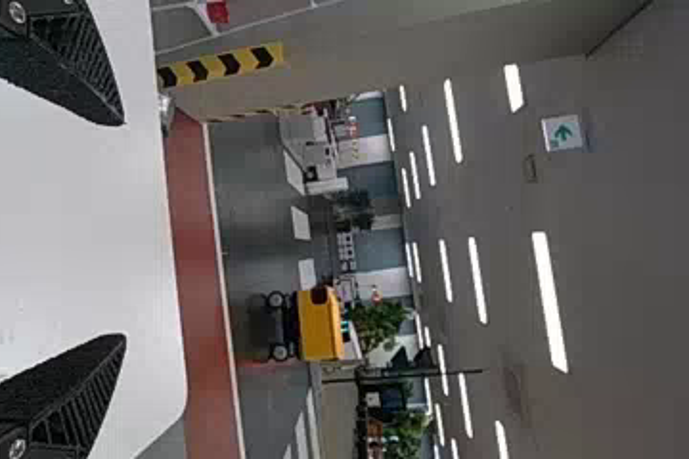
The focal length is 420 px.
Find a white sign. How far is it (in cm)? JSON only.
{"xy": [561, 129], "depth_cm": 281.4}
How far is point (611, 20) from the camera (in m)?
2.276
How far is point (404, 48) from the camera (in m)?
2.352
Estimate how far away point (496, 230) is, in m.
5.059
